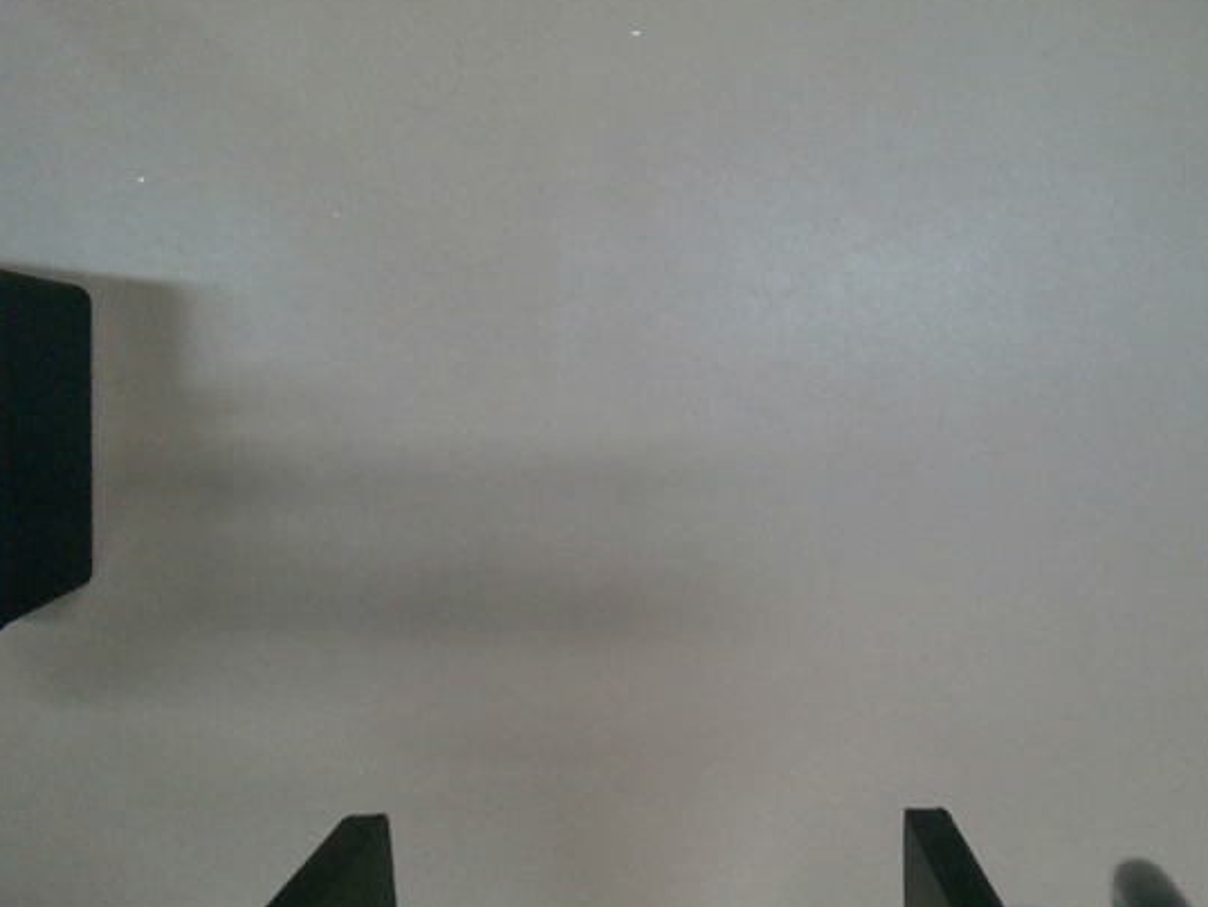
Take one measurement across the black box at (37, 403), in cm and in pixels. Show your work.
True size ~ 21.3 cm
Endpoints: (37, 279), (37, 607)
Size in pixels = 607 - 279 = 328 px
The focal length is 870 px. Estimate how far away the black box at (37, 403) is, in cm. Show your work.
Distance = focal length * true size / size in pixels = 870 * 21.3 / 328 = 56.5 cm
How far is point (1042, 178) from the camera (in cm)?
58.3
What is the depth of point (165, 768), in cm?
67.5
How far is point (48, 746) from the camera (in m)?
0.67
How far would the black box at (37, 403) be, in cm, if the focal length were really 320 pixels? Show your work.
Distance = focal length * true size / size in pixels = 320 * 21.3 / 328 = 20.8 cm
